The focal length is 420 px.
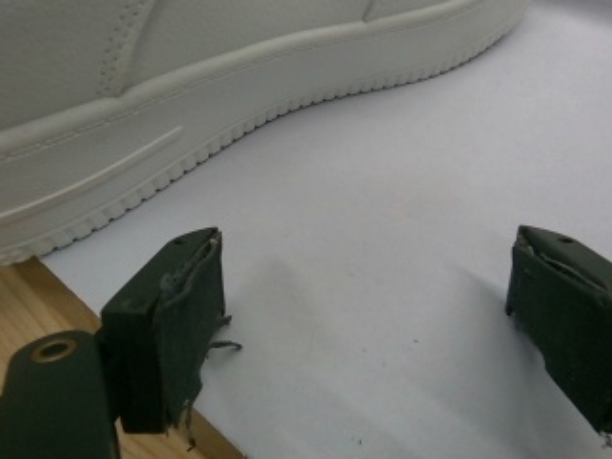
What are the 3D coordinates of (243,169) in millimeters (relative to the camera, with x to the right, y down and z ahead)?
(-21, -20, 140)

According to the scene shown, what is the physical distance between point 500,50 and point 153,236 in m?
0.164

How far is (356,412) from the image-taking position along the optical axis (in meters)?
0.090

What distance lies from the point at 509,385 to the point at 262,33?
0.115 m

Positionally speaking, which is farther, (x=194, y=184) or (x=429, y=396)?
(x=194, y=184)

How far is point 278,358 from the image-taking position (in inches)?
3.90

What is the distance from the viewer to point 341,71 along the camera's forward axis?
14.8 cm

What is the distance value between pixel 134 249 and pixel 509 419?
99 mm

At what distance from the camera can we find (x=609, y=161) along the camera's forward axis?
0.133m

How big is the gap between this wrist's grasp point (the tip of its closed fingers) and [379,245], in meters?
0.008

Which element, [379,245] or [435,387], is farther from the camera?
[379,245]

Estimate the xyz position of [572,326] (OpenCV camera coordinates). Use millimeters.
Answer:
(45, 16, 68)

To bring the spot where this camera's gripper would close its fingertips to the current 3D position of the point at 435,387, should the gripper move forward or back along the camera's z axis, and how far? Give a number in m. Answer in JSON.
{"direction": "back", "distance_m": 0.019}

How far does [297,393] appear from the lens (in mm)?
94

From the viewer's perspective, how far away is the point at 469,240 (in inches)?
4.60

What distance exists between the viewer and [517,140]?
142 mm

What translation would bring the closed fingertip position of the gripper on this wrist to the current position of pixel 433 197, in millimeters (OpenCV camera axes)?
(24, -16, 16)

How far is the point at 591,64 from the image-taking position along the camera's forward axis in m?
0.170

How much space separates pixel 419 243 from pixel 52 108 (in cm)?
10.1

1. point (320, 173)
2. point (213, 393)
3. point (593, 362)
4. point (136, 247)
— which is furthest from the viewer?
point (320, 173)

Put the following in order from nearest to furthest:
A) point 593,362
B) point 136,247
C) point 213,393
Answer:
point 593,362 → point 213,393 → point 136,247

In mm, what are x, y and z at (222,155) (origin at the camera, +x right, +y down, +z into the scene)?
(-29, -25, 146)

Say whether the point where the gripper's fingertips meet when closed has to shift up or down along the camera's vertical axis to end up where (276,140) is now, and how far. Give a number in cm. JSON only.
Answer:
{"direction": "up", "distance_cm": 3.8}

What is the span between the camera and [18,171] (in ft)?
0.354

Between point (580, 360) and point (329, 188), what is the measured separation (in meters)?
0.084

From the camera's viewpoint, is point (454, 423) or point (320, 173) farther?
point (320, 173)

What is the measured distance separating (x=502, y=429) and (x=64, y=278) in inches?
4.68
